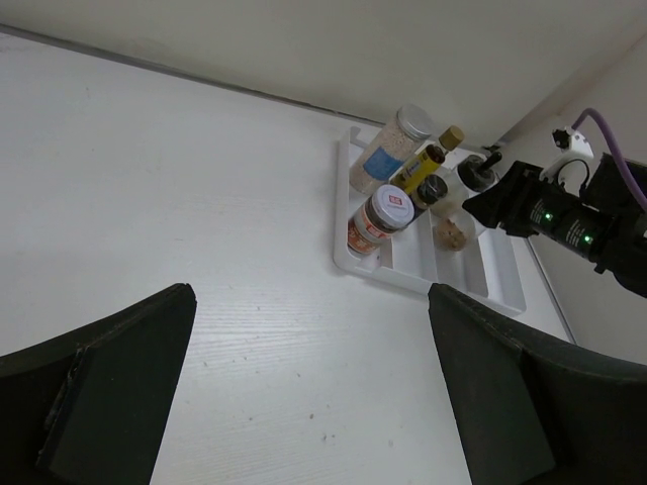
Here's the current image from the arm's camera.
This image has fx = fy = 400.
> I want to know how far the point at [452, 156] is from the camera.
Around 0.849 metres
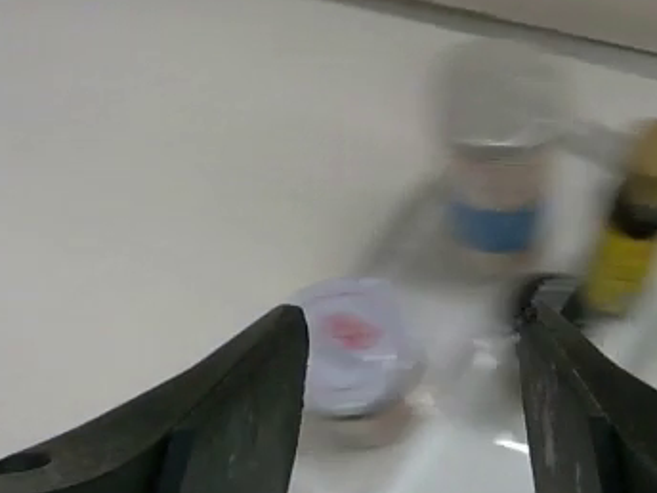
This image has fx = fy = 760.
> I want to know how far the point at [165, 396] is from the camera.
Around 0.101 metres
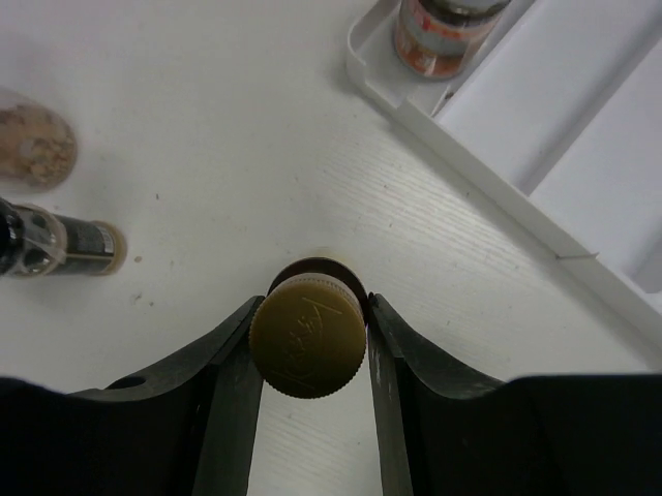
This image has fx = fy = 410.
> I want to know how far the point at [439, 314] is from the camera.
Around 0.290 metres
